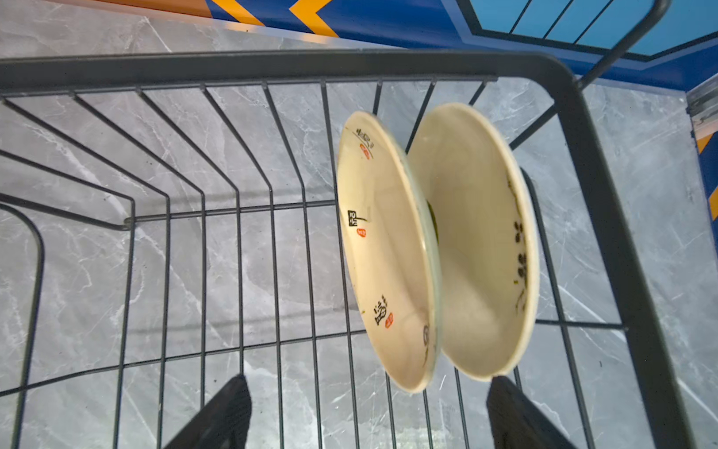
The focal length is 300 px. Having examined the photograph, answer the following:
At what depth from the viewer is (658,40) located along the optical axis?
11.61 inches

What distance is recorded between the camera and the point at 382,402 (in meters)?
0.24

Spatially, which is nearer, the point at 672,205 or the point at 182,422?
the point at 182,422

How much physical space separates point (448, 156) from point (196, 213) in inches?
8.40

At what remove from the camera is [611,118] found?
12.16 inches

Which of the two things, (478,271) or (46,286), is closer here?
(478,271)

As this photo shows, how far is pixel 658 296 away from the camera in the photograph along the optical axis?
269 mm

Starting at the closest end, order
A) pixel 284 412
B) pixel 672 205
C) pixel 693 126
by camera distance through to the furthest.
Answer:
1. pixel 284 412
2. pixel 672 205
3. pixel 693 126

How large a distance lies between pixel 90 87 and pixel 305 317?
187mm

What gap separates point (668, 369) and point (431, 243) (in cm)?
9.7

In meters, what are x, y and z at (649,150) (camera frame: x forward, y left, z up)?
(0.303, -0.312, 0.074)

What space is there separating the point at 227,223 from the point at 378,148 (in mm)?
157

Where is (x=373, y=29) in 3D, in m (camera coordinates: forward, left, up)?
(0.324, -0.016, 0.200)

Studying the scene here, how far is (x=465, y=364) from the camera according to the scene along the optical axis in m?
0.17

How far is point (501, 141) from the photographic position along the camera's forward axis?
4.96 inches

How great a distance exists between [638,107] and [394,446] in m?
0.41

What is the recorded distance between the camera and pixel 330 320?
250 mm

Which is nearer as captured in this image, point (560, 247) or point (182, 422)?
point (182, 422)

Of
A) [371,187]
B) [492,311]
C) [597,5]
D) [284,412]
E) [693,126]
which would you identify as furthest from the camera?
[693,126]

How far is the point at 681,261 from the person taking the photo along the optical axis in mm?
277

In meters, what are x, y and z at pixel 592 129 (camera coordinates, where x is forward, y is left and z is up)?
(0.125, -0.102, 0.039)

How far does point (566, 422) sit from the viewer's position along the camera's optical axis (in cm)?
24.1

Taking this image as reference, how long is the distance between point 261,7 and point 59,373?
0.35m
